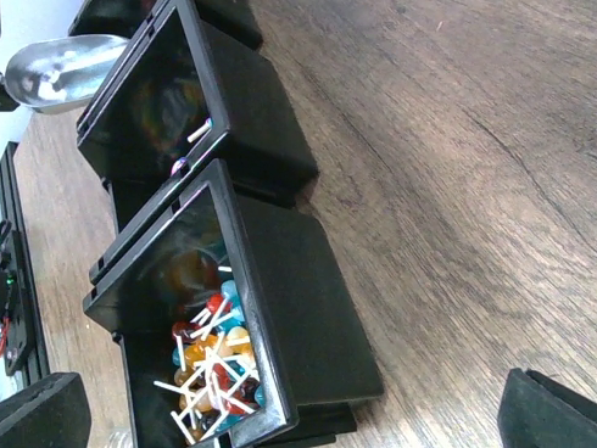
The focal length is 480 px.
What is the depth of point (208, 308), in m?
0.300
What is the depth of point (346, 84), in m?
0.277
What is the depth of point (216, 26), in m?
0.300
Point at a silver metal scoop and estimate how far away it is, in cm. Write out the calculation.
Position in the image: (51, 77)
Opposite edges: (61, 39), (74, 109)
Size in pixels = sqrt((74 - 61)^2 + (109 - 39)^2) = 71 px
Real size: about 6.0 cm
Distance from the camera = focal length * real size / size in pixels = 480 * 6.0 / 71 = 40.6 cm
